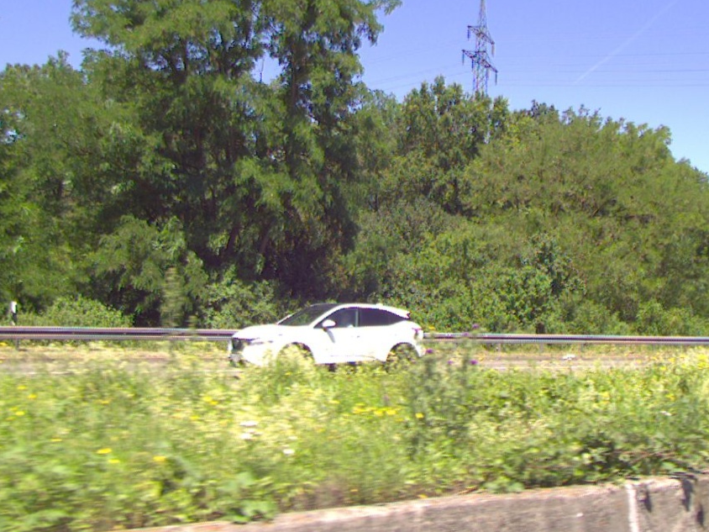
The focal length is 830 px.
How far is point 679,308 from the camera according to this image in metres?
38.6

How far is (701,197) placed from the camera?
4003cm

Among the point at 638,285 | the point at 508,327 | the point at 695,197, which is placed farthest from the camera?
the point at 638,285

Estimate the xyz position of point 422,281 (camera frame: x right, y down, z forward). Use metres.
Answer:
(2.97, 0.69, 36.37)

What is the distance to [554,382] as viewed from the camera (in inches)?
205

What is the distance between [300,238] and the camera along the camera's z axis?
30.4 m

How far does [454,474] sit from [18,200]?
23.8 m

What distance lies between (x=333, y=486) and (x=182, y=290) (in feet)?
75.2

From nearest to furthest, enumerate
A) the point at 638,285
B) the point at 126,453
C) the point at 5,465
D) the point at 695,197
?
the point at 5,465
the point at 126,453
the point at 695,197
the point at 638,285

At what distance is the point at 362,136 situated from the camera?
1218 inches

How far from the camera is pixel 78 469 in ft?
8.57

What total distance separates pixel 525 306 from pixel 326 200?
392 inches

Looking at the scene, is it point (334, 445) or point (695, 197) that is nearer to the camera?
point (334, 445)

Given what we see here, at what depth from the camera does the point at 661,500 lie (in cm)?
355

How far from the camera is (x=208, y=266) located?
27.3m

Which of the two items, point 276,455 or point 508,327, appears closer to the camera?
point 276,455

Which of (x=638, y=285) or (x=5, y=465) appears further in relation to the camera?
(x=638, y=285)

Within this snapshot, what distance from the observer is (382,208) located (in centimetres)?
6964

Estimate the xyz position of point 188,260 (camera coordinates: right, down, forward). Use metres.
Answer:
(-5.19, -0.17, 25.72)

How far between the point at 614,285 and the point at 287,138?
2294 cm

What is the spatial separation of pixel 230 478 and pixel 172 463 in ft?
0.74

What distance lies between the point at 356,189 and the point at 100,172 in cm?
841

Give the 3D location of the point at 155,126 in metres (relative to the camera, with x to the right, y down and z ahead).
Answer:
(-6.41, -4.29, 26.64)
